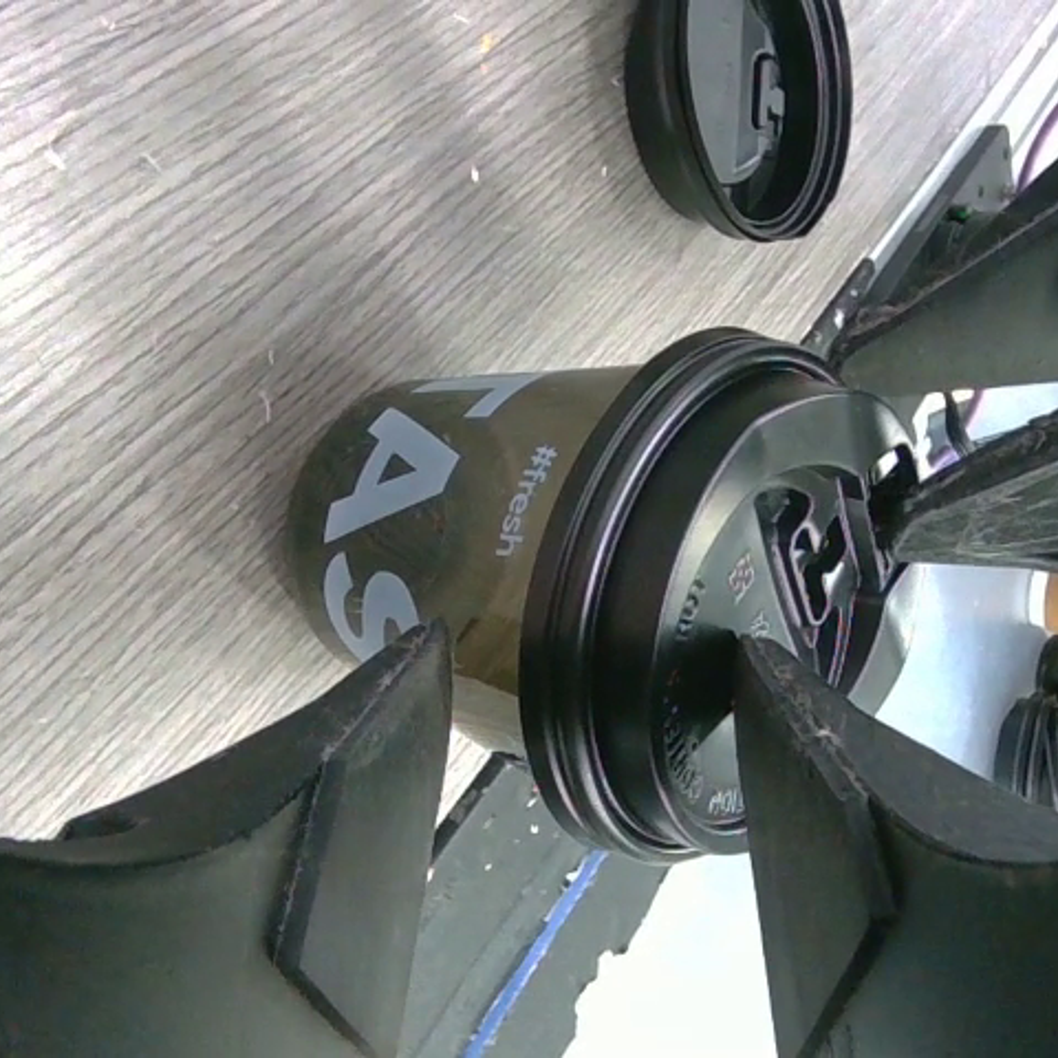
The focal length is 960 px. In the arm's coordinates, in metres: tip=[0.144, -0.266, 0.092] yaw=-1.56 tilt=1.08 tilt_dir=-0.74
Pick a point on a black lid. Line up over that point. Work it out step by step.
Black lid: at (737, 65)
Where the gripper would land: (350, 593)
Offset right in the picture ≈ 0.148 m
Offset up in the picture ≈ 0.131 m
Picture right, in the arm's axes = (cos(yaw), sin(yaw)) = (cos(-1.56), sin(-1.56)) = (0.011, -1.000)
Picture up, in the arm's axes = (-sin(yaw), cos(yaw)) = (1.000, 0.011)
Move = offset right * picture right + offset up * picture up = 0.148 * (0.011, -1.000) + 0.131 * (1.000, 0.011) = (0.133, -0.147) m
Goal = tip + move = (0.144, -0.266) + (0.133, -0.147) = (0.277, -0.413) m
Distance to move = sqrt(0.133^2 + (-0.147)^2) = 0.198 m
Already lined up (within 0.02 m)? 0.198 >= 0.02, so no
